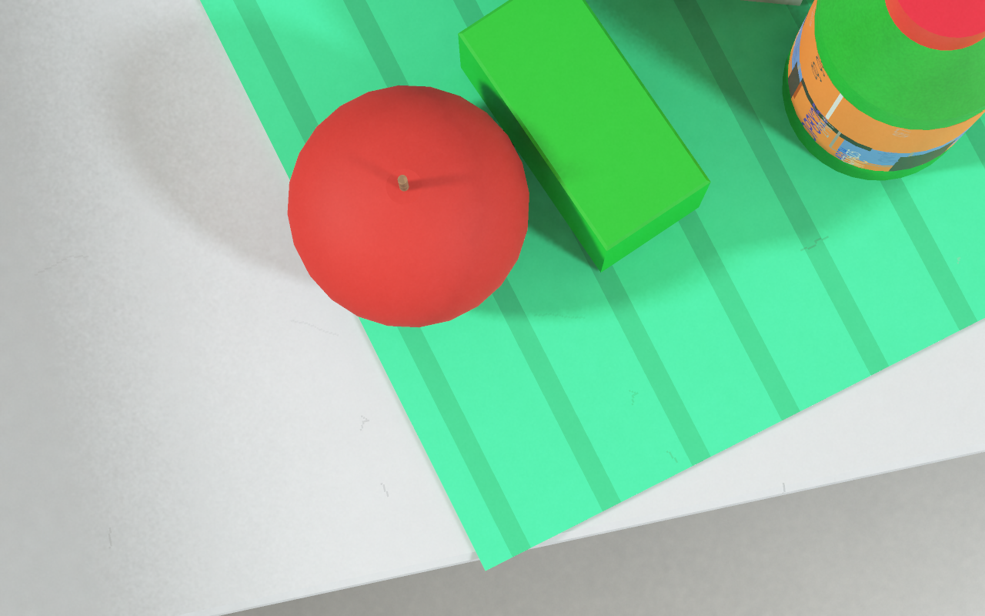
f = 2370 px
Find the depth of the surface at (471, 179). The surface at (471, 179) sits about 624 mm away.
Find the depth of the block @ (582, 123). Roughly 641 mm.
I'd like to know which is nearer the camera: the surface at (807, 0) or the surface at (608, 610). The surface at (807, 0).
i need the depth for the surface at (789, 609) Maybe 1331 mm.
distance camera the surface at (491, 32) I'd say 645 mm.
What's the depth to the surface at (571, 1)? I'd say 646 mm.
Tell me the distance from the viewpoint to the surface at (270, 379). That's 677 mm.
Quick check: how far is the surface at (608, 610) from the block @ (582, 123)? 725 mm or so.
